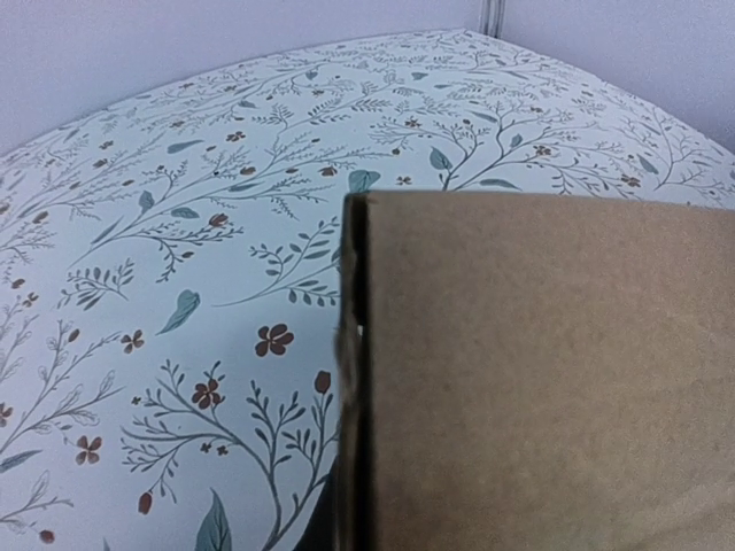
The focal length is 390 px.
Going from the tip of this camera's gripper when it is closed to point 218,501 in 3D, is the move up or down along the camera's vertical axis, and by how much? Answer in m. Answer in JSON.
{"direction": "down", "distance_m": 0.026}

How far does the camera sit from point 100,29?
33.0 centimetres

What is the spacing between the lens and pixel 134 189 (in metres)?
0.246

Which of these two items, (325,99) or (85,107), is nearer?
(325,99)

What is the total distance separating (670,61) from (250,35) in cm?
58.7

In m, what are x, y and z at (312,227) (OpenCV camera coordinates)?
(-0.028, -0.023, 0.209)

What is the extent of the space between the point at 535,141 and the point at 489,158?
0.060 meters

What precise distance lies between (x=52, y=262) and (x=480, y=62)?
50.3cm

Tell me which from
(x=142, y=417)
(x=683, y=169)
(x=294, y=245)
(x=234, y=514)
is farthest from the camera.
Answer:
(x=683, y=169)

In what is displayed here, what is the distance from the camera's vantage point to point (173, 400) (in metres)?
0.138

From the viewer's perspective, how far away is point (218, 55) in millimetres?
440

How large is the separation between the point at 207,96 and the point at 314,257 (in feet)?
0.934

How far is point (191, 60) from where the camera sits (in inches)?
16.65

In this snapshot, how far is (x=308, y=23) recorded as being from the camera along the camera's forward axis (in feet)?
1.556

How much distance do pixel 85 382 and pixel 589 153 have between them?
37.0cm

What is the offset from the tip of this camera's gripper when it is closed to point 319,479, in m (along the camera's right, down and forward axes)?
(-0.015, 0.018, 0.027)

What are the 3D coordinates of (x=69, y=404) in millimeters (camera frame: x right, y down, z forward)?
(-130, 60, 132)

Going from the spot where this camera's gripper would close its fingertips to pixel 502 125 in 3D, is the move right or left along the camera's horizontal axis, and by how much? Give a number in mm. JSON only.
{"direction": "right", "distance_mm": 117}

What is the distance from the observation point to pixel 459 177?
24.3cm

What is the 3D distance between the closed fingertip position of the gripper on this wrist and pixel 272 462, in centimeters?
4.6

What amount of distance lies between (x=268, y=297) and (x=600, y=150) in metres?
0.290

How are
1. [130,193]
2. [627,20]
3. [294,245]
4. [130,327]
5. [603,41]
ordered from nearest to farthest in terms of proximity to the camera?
[130,327] → [294,245] → [130,193] → [627,20] → [603,41]

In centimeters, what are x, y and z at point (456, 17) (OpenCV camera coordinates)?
(16.5, -45.1, 58.8)

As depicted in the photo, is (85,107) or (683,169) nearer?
(683,169)

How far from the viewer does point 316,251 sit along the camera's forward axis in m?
0.196

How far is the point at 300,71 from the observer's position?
408 mm

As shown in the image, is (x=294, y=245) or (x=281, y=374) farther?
(x=294, y=245)
